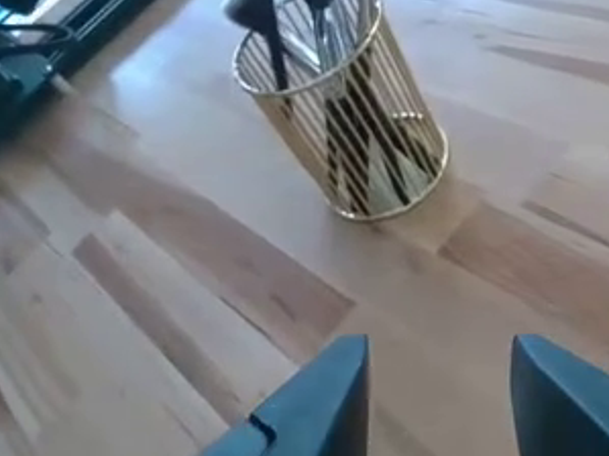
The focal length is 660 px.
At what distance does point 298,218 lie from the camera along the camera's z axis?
398mm

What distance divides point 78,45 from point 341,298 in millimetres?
458

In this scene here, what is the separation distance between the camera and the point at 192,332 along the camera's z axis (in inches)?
15.10

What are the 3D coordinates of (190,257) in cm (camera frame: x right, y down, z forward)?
(-6.9, 1.9, 42.4)

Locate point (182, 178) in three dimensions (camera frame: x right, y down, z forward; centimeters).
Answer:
(-8.4, -3.5, 48.1)

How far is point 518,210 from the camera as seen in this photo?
322mm

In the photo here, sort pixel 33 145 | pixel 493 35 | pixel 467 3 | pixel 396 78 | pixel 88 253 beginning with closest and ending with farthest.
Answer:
pixel 396 78
pixel 493 35
pixel 467 3
pixel 88 253
pixel 33 145

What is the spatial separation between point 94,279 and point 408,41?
10.42 inches

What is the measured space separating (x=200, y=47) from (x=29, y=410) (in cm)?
32.3

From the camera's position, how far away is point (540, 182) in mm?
326

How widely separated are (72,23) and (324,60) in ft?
1.590

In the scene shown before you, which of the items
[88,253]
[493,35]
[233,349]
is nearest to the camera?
[233,349]

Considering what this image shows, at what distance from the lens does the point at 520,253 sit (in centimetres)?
30.7

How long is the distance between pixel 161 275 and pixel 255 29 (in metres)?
0.177

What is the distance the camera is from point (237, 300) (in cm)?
38.2

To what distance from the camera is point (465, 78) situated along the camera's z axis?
15.73 inches

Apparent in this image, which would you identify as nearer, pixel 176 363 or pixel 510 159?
pixel 510 159

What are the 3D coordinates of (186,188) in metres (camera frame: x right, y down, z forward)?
(-0.079, -0.027, 0.471)

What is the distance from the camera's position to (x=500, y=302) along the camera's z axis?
297 millimetres

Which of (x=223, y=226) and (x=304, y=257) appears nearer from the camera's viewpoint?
(x=304, y=257)

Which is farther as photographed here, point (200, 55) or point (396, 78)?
point (200, 55)

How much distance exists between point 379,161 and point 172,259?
0.162 m

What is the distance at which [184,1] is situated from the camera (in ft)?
2.153
